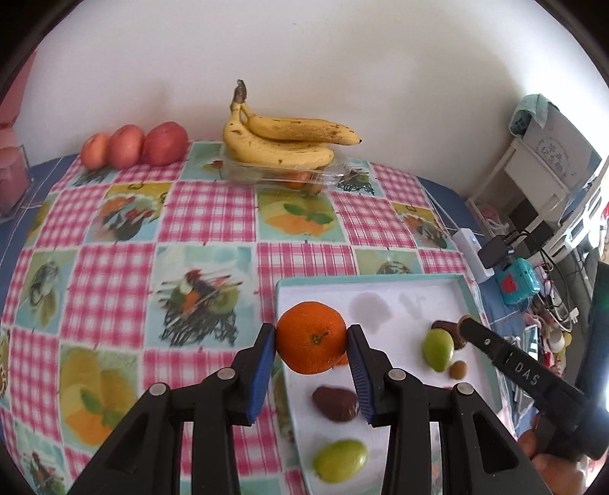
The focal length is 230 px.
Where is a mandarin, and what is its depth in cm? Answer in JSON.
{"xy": [311, 330], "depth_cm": 10.6}
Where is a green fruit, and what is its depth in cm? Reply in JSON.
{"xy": [438, 346], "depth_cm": 22.8}
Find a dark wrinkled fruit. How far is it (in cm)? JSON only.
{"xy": [335, 403], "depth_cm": 17.6}
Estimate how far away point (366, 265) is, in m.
0.297
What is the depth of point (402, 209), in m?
0.408
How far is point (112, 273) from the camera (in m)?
0.197
